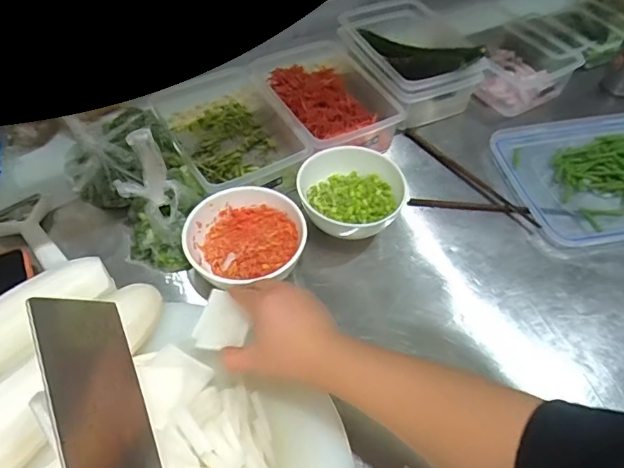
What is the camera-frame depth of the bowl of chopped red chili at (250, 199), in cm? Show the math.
Edges: (181, 237), (307, 237)
Real size parallel to the image plane: about 14.8 cm
Apparent size = 307 - 181 = 126 px
Focal length: about 480 px
Depth = focal length * real size / apparent size = 480 * 14.8 / 126 = 56.4 cm
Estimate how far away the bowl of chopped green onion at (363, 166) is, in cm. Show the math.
Edges: (296, 189), (408, 189)
Real size parallel to the image plane: about 14.6 cm
Apparent size = 408 - 296 = 112 px
Depth = focal length * real size / apparent size = 480 * 14.6 / 112 = 62.6 cm
